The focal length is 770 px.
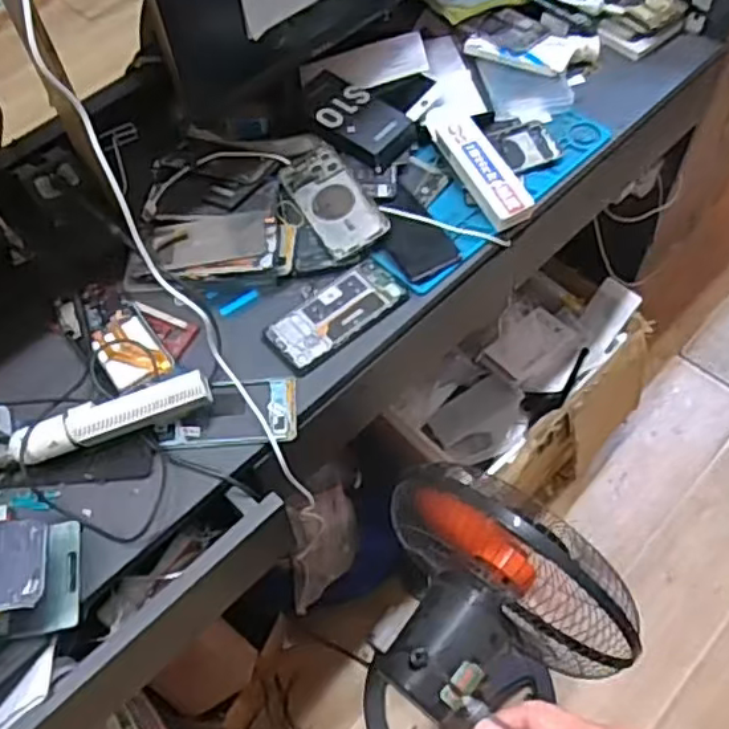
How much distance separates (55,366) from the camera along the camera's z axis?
0.823 metres

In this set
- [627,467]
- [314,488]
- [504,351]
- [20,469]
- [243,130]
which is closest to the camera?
[20,469]

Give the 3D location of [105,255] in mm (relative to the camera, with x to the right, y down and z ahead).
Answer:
(-295, -124, 874)

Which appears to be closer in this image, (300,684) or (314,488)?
(314,488)

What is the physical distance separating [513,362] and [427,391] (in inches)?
6.27

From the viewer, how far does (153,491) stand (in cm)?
74.3

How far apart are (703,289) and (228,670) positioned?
129.8cm

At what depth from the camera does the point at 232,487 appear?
76.8 cm

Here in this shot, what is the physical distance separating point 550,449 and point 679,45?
64.6 centimetres

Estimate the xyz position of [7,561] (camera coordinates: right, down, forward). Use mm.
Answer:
(-298, 164, 642)

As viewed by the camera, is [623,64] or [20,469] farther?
[623,64]

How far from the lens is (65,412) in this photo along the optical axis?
2.414ft

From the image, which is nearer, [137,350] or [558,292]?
[137,350]

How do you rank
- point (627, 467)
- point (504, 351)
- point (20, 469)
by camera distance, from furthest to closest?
point (627, 467) → point (504, 351) → point (20, 469)

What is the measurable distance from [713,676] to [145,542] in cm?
107.7

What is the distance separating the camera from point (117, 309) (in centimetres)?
83.9

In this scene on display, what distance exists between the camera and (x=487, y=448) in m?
1.307

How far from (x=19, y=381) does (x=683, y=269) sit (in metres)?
1.416

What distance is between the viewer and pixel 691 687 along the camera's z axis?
4.333 feet

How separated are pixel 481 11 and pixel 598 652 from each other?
826mm

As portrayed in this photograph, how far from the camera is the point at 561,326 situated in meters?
1.390

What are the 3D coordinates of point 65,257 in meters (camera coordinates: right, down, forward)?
(-0.338, -0.121, 0.869)

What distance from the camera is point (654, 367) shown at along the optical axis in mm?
1664
